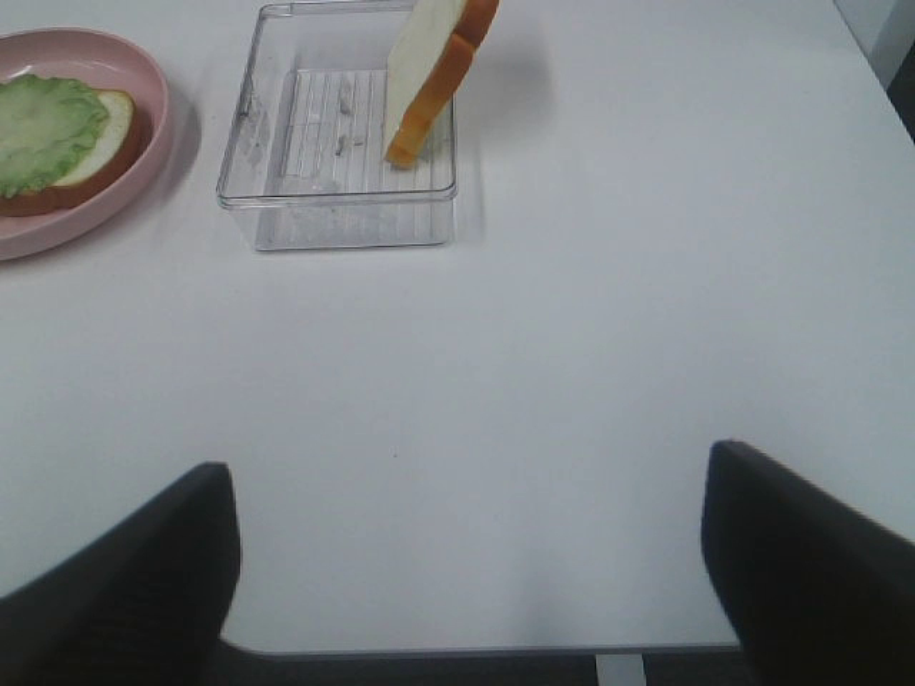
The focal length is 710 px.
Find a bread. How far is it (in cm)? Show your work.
Location: (116, 150)
Edges: (35, 213), (135, 105)
Size in the image = √((135 − 35)² + (213 − 105)²) = 147 px
True size ≈ 9.5 cm
Depth = focal length × true size / size in the image = 710 × 9.5 / 147 = 45.9 cm
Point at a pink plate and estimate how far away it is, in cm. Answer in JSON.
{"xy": [96, 57], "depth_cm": 51.6}
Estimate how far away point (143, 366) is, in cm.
38.9
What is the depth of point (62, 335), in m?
0.403
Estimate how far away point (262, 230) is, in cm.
41.6
